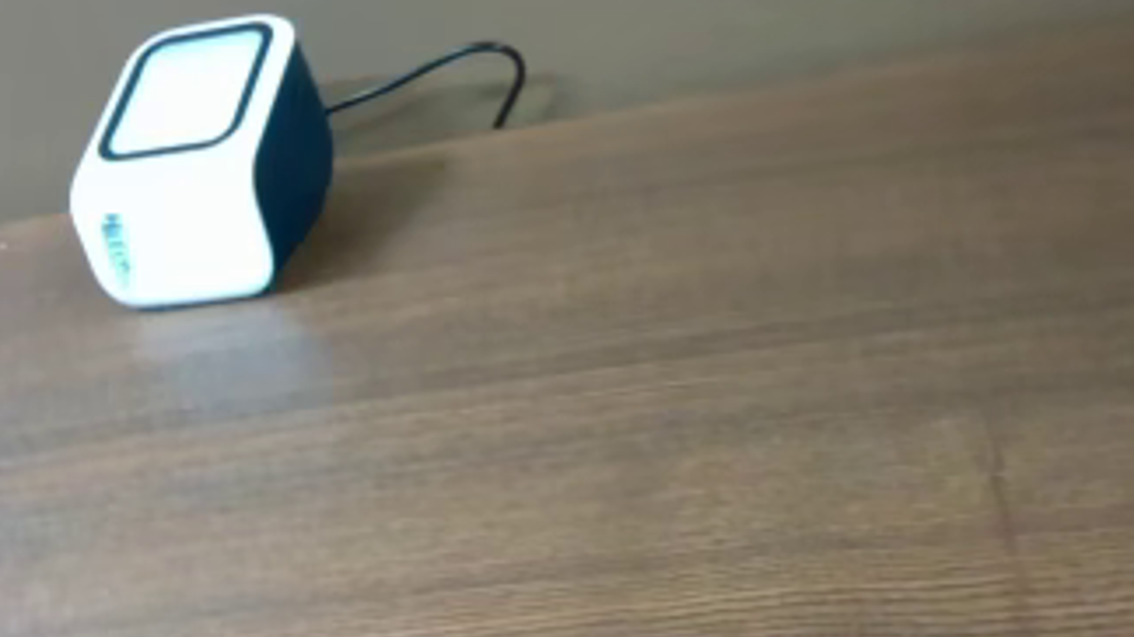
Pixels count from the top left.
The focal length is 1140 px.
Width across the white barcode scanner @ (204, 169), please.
roughly 113 millimeters
